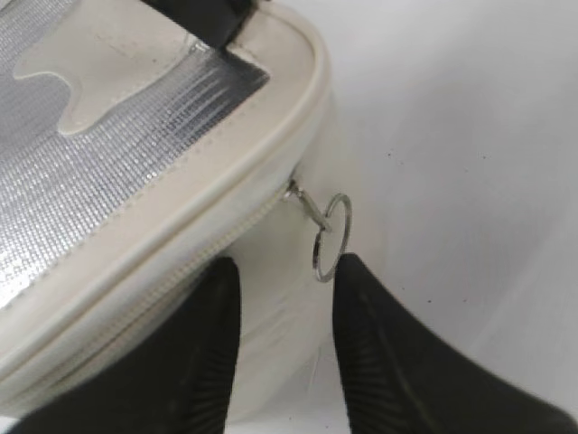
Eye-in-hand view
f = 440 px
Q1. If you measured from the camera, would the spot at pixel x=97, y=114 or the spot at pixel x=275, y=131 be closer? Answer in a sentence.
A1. The spot at pixel x=275, y=131 is closer.

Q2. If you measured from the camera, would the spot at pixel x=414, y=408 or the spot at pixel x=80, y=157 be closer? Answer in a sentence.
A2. The spot at pixel x=414, y=408 is closer.

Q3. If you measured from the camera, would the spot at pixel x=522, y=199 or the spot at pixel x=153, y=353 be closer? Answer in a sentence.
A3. The spot at pixel x=153, y=353 is closer.

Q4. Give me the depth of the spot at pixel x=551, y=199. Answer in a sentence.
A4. It's 21.4 cm away.

